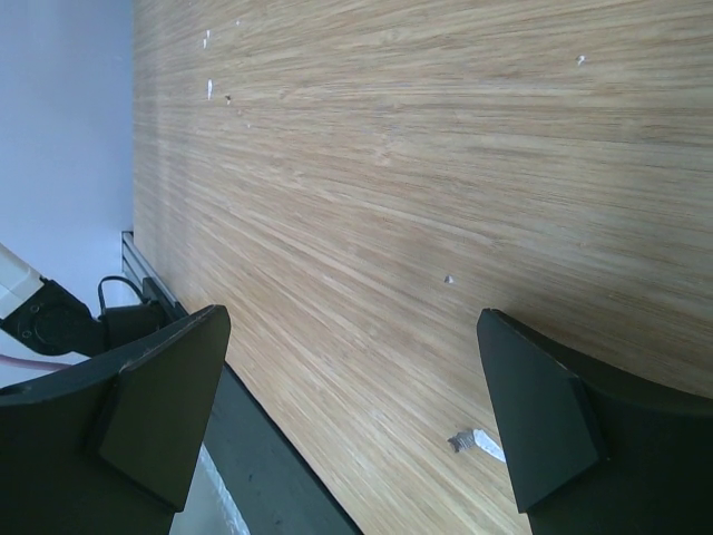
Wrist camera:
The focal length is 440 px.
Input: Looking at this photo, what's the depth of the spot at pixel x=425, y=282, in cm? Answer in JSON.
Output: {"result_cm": 17.8}
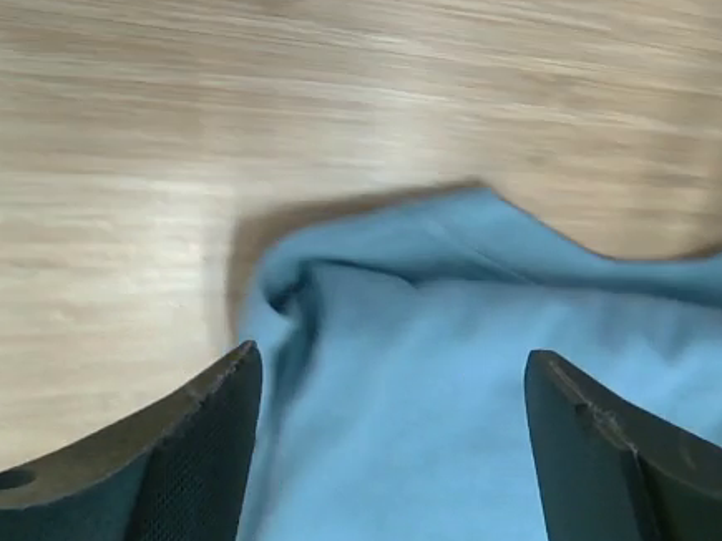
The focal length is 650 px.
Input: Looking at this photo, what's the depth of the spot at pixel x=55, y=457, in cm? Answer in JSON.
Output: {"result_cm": 8.5}
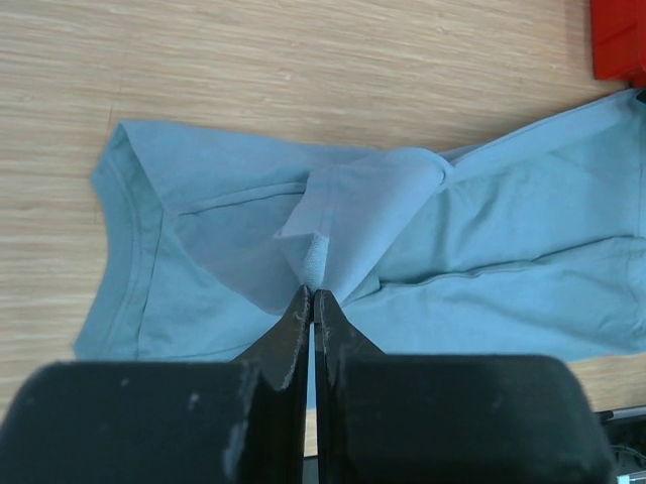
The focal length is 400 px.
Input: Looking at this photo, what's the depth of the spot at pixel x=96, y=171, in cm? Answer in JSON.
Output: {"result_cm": 33.6}
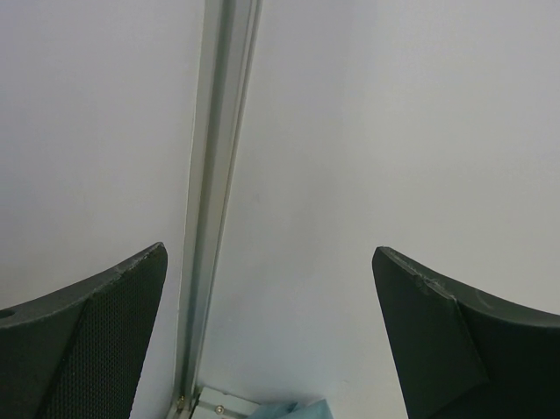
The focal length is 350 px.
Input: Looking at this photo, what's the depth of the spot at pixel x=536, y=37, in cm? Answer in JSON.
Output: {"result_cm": 21.6}
